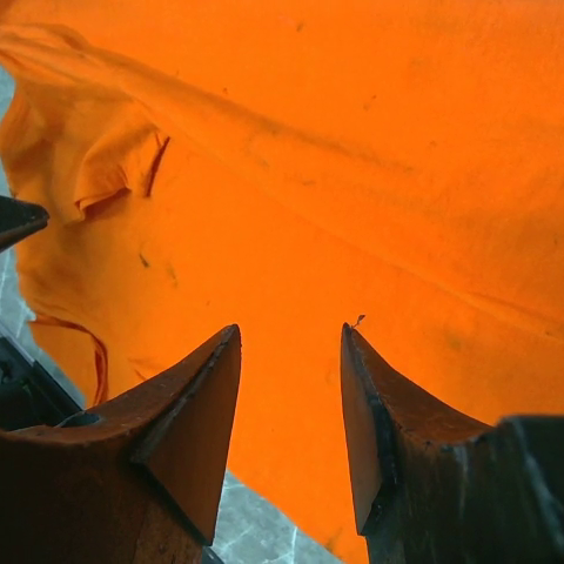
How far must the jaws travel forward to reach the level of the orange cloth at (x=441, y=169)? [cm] 8.8 centimetres
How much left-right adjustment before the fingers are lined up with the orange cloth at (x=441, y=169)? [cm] 6.5 centimetres right
